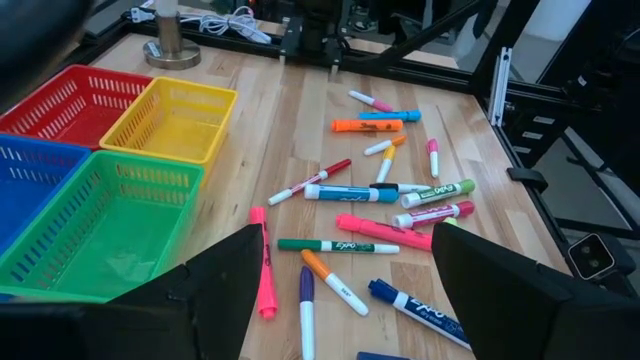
Prompt: Which way should the gripper move sideways to bump into the blue cap at x=383, y=291, left or right, from the camera's view?
Response: Right.

Prompt: In a mirror-image copy of this photo, is the red marker at x=283, y=195 to the left or right of the blue cap at x=383, y=291?
Response: Right.

Prompt: On a round trip from its current spot to the red marker at x=283, y=195 and back, does the gripper's return leg head left in the camera view?
Response: No.

